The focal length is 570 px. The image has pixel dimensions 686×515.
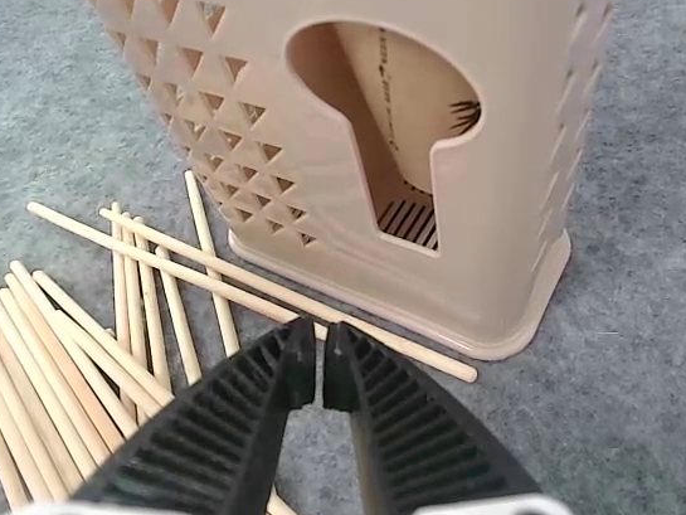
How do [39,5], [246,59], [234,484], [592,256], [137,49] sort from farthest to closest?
[39,5]
[592,256]
[137,49]
[246,59]
[234,484]

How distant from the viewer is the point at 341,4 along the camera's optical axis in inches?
4.44

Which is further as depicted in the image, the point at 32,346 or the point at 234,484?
the point at 32,346

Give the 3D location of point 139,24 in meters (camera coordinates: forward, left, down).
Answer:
(0.159, 0.057, -0.065)

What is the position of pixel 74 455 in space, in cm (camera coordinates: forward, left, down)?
(21.3, 9.8, 7.2)

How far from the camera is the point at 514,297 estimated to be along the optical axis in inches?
7.25

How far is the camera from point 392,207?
0.582 ft

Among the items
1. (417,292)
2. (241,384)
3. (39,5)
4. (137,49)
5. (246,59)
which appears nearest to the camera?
(241,384)

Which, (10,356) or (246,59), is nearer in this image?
(246,59)

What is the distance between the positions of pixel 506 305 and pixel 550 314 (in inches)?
1.46

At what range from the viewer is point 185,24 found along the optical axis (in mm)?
147

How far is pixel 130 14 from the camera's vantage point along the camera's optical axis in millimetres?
158

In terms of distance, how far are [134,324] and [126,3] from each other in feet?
0.448

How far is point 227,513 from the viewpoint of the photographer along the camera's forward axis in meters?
0.080

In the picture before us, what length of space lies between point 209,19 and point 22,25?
1.284ft

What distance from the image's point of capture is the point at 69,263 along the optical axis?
0.279 meters

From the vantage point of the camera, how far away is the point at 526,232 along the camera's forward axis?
157mm

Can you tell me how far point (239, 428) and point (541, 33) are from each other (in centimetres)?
8.9

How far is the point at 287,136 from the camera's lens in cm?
16.3

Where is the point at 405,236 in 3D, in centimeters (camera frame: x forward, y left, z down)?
(18.6, -2.1, -0.7)

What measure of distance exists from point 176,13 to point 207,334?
134 millimetres

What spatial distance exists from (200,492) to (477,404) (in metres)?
0.135

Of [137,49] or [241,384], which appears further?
[137,49]
